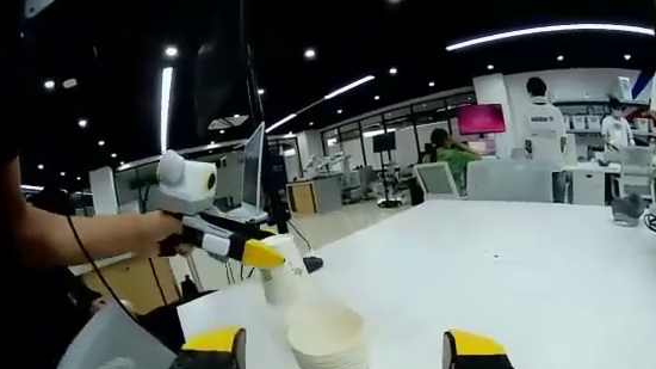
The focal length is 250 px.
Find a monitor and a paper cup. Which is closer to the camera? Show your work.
Monitor: at (482, 118), depth ≈ 255.8 cm
Paper cup: at (284, 283), depth ≈ 29.3 cm
Compare the depths: 29.3 < 255.8
Closer: paper cup
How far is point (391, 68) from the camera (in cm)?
396.9
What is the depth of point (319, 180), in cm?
515.6
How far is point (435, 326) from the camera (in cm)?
33.5
